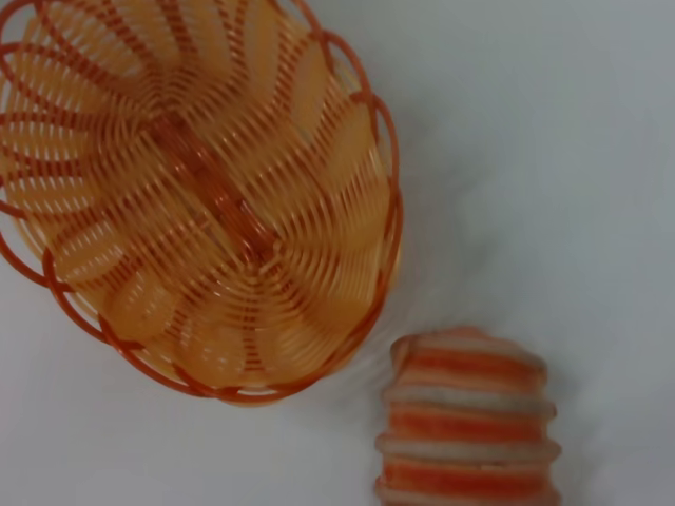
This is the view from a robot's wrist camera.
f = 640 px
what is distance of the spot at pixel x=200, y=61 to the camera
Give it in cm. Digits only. 26.3
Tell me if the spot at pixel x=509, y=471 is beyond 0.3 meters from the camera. no
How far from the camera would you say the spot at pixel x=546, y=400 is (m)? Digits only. 0.216
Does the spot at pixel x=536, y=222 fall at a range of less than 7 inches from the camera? no
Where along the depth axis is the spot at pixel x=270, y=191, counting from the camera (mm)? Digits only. 251
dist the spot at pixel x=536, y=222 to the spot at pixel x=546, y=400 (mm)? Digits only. 72
